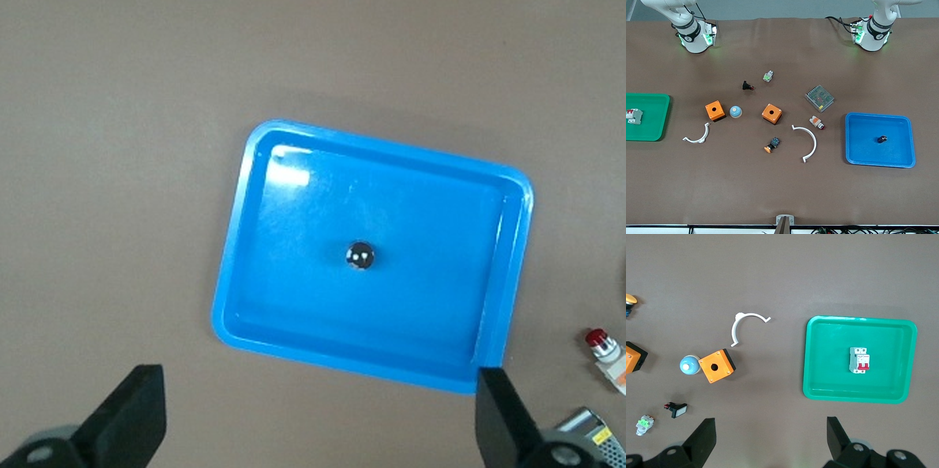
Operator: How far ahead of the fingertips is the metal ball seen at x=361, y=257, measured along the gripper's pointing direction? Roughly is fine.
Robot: 417 mm
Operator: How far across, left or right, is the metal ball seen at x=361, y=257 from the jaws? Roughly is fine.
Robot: 19 mm to the right
